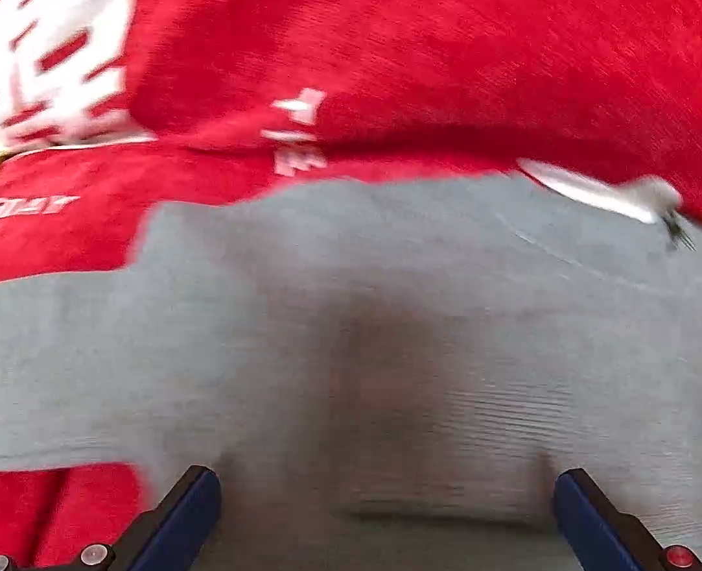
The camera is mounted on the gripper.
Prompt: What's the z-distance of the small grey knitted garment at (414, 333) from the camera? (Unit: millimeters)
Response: Roughly 158 millimeters.

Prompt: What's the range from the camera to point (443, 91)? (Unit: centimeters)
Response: Roughly 20.5 centimeters.

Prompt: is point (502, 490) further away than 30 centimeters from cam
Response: No.

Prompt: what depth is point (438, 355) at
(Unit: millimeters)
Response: Roughly 151 millimeters.

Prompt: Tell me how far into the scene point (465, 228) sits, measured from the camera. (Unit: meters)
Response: Roughly 0.199 meters.

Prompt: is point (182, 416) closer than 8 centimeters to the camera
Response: No.

